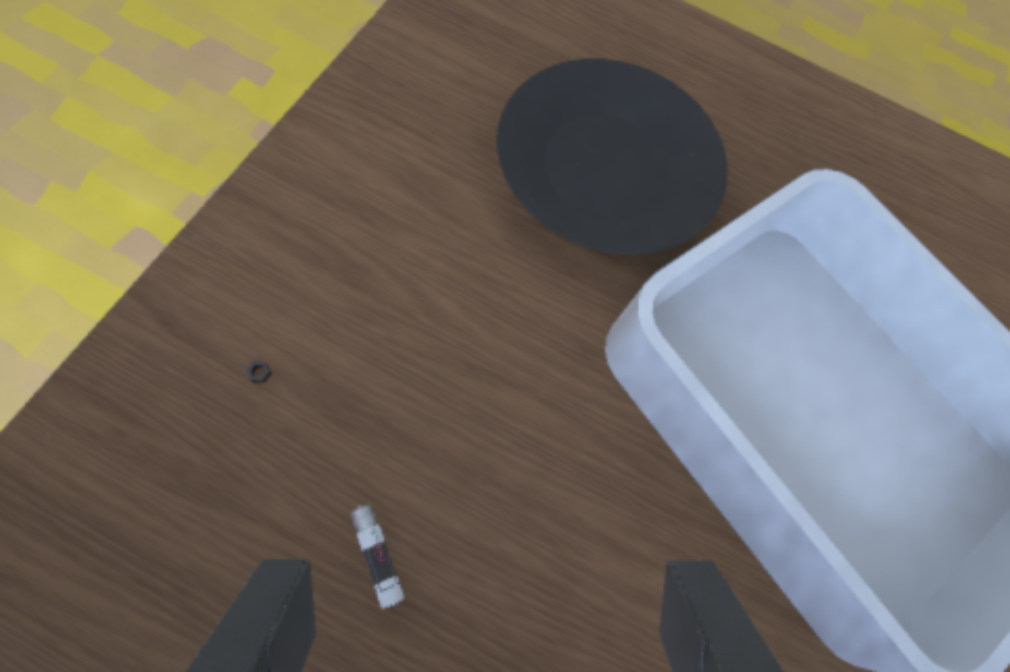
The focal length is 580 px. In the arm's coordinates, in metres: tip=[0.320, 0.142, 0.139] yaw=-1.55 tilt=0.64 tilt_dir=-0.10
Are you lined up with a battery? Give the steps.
Battery: pixel (376, 556)
Spot straight below the gripper: (455, 570)
Offset right in the picture: about -0.036 m
Offset up in the picture: about 0.006 m
Picture right, in the arm's axes = (cos(yaw), sin(yaw)) = (cos(-1.55), sin(-1.55)) = (0.021, -1.000)
Picture up, in the arm's axes = (-sin(yaw), cos(yaw)) = (1.000, 0.021)
Move = offset right * picture right + offset up * picture up = -0.036 * (0.021, -1.000) + 0.006 * (1.000, 0.021) = (0.005, 0.036) m
Target = tip + move = (0.320, 0.142) + (0.005, 0.036) = (0.325, 0.178) m
Length of the move = sqrt(0.005^2 + 0.036^2) = 0.036 m
Lined up (within 0.02 m)? 0.036 >= 0.02, so no
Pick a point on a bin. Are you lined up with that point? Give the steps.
Bin: pixel (873, 433)
Spot straight below the gripper: (455, 570)
Offset right in the picture: about 0.225 m
Offset up in the picture: about 0.068 m
Picture right, in the arm's axes = (cos(yaw), sin(yaw)) = (cos(-1.55), sin(-1.55)) = (0.021, -1.000)
Picture up, in the arm's axes = (-sin(yaw), cos(yaw)) = (1.000, 0.021)
Move = offset right * picture right + offset up * picture up = 0.225 * (0.021, -1.000) + 0.068 * (1.000, 0.021) = (0.073, -0.224) m
Target = tip + move = (0.320, 0.142) + (0.073, -0.224) = (0.393, -0.082) m
Length of the move = sqrt(0.073^2 + (-0.224)^2) = 0.236 m
Lined up (within 0.02 m)? 0.236 >= 0.02, so no
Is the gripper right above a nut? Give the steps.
Nut: pixel (253, 368)
Spot straight below the gripper: (455, 570)
Offset right in the picture: about -0.103 m
Offset up in the picture: about 0.093 m
Picture right, in the arm's axes = (cos(yaw), sin(yaw)) = (cos(-1.55), sin(-1.55)) = (0.021, -1.000)
Picture up, in the arm's axes = (-sin(yaw), cos(yaw)) = (1.000, 0.021)
Move = offset right * picture right + offset up * picture up = -0.103 * (0.021, -1.000) + 0.093 * (1.000, 0.021) = (0.091, 0.105) m
Target = tip + move = (0.320, 0.142) + (0.091, 0.105) = (0.411, 0.247) m
Length of the move = sqrt(0.091^2 + 0.105^2) = 0.139 m
Lined up (within 0.02 m)? 0.139 >= 0.02, so no
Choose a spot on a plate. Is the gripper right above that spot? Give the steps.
Plate: pixel (612, 157)
Spot straight below the gripper: (455, 570)
Offset right in the picture: about 0.090 m
Offset up in the picture: about 0.237 m
Picture right, in the arm's axes = (cos(yaw), sin(yaw)) = (cos(-1.55), sin(-1.55)) = (0.021, -1.000)
Picture up, in the arm's axes = (-sin(yaw), cos(yaw)) = (1.000, 0.021)
Move = offset right * picture right + offset up * picture up = 0.090 * (0.021, -1.000) + 0.237 * (1.000, 0.021) = (0.239, -0.085) m
Target = tip + move = (0.320, 0.142) + (0.239, -0.085) = (0.559, 0.057) m
Length of the move = sqrt(0.239^2 + (-0.085)^2) = 0.254 m
Lined up (within 0.02 m)? 0.254 >= 0.02, so no
